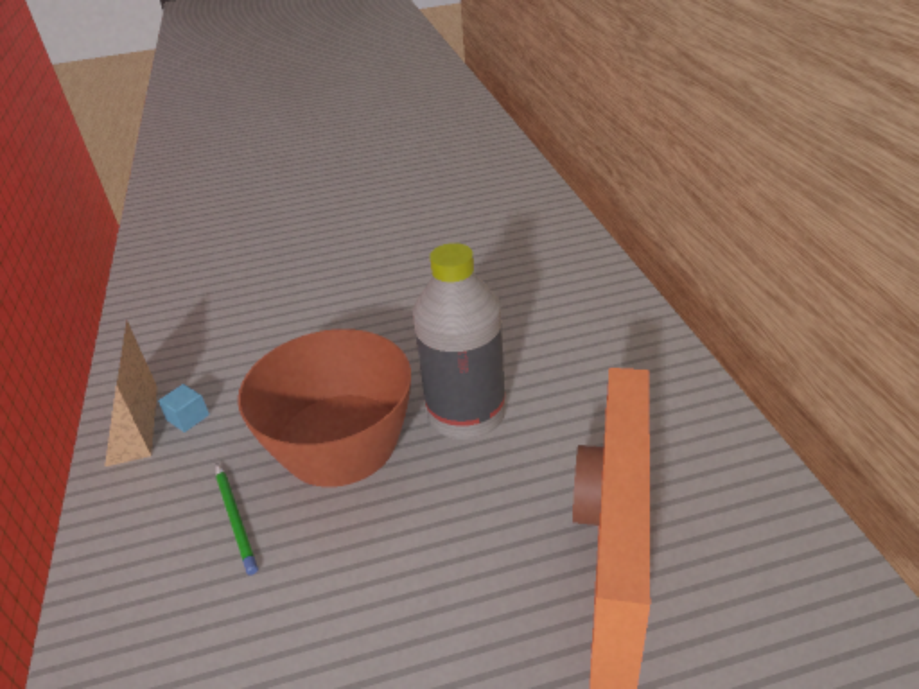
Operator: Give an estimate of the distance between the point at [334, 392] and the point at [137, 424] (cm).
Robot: 15
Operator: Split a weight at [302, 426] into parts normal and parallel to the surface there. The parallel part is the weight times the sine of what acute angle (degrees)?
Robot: 0
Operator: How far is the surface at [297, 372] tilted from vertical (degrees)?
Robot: 16
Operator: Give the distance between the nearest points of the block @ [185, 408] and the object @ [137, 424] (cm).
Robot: 1
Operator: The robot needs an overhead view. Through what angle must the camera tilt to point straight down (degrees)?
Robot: 51
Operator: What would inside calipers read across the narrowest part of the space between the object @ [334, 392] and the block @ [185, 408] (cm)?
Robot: 7
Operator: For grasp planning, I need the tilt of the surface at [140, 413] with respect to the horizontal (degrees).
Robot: 89
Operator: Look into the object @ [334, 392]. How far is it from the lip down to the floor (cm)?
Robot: 6
